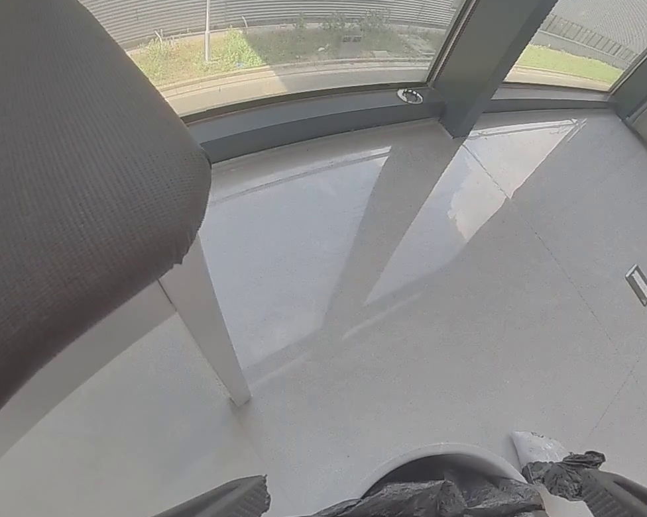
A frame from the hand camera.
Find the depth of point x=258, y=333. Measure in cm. 55.3 cm
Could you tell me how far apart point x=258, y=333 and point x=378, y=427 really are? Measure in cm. 24.4 cm
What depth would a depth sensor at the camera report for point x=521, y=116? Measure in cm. 113.0 cm
